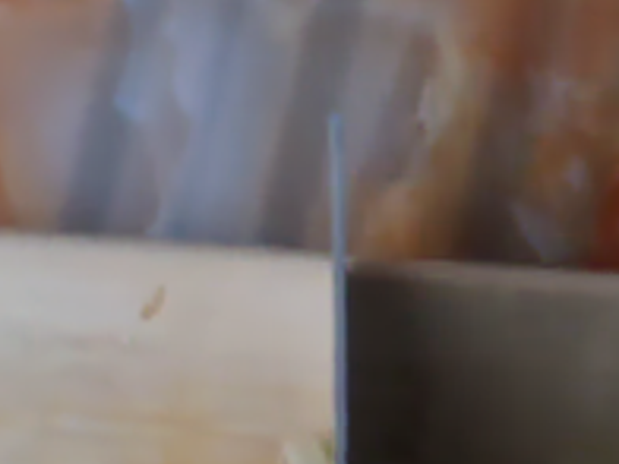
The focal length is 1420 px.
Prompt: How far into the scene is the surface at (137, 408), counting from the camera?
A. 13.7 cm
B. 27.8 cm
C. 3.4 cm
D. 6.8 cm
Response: B

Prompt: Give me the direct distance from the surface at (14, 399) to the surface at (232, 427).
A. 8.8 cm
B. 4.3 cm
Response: B

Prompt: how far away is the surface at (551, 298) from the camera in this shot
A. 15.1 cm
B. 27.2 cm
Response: B

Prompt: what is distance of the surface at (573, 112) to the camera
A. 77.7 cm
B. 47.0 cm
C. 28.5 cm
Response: C

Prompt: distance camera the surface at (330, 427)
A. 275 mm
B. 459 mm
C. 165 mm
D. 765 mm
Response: A

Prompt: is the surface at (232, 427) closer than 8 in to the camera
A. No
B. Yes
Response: A

